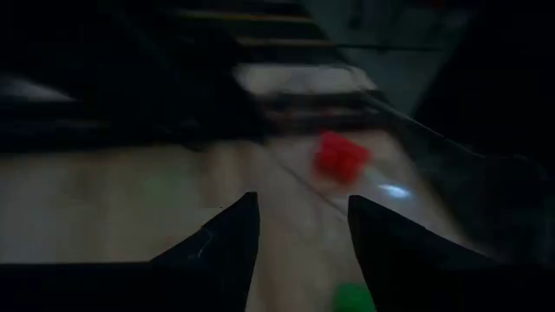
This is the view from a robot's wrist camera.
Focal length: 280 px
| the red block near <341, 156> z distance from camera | 32.7 cm |
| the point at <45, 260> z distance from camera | 22.2 cm |
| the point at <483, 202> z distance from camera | 31.2 cm |
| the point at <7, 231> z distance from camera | 23.1 cm |
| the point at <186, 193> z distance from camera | 28.5 cm |
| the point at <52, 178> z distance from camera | 26.9 cm |
